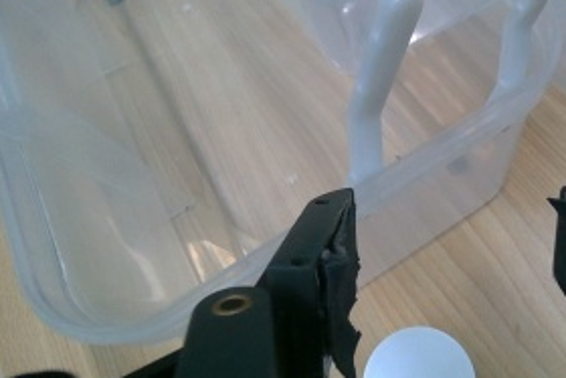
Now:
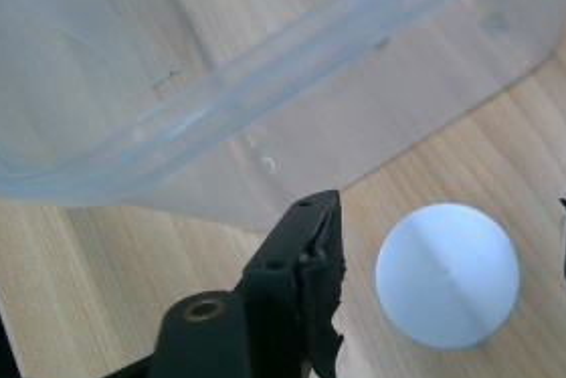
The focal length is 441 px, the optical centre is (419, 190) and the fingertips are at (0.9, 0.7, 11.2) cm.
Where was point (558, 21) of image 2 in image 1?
[506, 163]
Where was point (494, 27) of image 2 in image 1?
[457, 169]
